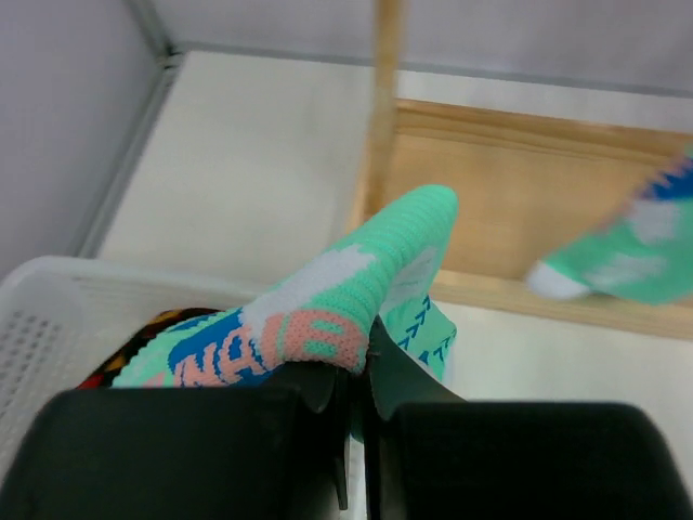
Q: Measure how far pixel [487, 46] and pixel [655, 187] are from each other. [cm] Tell me briefly.
A: Close to 44.7 cm.
Q: How far is pixel [507, 303] from me, looking through this camera in cm? Tell me briefly.
A: Roughly 43.9 cm from the viewpoint.
Q: Is the gap between the camera and pixel [440, 121] smaller than 90 cm? (Y/N)
A: Y.
Q: Which one is more in the foreground, pixel [310, 220] or pixel [655, 187]? Tell me briefly.
A: Closer: pixel [655, 187]
Q: Checking: how far is pixel [487, 46] from my camera right now in cm? Tell me briefly.
A: It's roughly 58.9 cm from the lens.
